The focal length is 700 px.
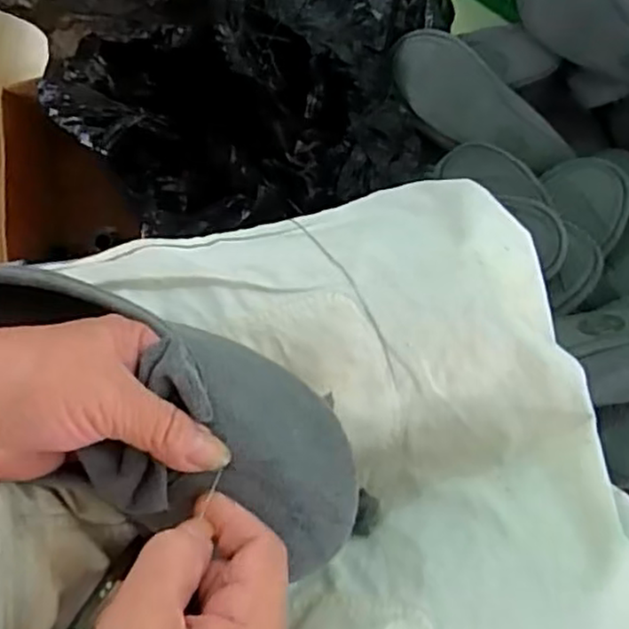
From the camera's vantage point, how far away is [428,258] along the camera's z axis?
38.7cm

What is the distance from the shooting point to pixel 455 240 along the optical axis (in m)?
0.395

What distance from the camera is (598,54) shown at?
29.12 inches

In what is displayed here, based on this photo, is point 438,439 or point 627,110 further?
point 627,110

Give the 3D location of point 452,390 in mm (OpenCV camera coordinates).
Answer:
(79, 42, 413)

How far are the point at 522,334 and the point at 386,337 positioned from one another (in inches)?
3.12

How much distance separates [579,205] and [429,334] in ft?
1.316

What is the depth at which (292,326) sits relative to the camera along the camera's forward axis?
0.382 meters

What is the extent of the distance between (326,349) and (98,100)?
0.378 meters

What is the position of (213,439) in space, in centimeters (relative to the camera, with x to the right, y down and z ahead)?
(-4.5, 5.4, 31.6)

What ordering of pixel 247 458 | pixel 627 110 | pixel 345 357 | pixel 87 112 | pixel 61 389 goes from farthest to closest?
pixel 627 110 → pixel 87 112 → pixel 345 357 → pixel 247 458 → pixel 61 389

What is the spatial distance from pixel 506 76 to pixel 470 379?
0.492 m

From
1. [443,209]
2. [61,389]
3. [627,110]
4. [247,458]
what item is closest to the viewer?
[61,389]

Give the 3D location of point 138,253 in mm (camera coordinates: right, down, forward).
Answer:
(-105, -37, 410)

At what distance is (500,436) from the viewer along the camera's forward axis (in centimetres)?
43.6

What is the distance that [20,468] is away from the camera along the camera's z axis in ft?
0.996

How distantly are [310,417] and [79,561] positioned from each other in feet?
0.473

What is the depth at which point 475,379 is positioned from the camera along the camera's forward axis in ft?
1.346

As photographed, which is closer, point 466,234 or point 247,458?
point 247,458

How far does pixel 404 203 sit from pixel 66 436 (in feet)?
0.826

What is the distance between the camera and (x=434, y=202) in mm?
432

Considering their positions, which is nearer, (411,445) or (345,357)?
(345,357)

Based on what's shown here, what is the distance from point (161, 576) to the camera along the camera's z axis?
0.266 metres
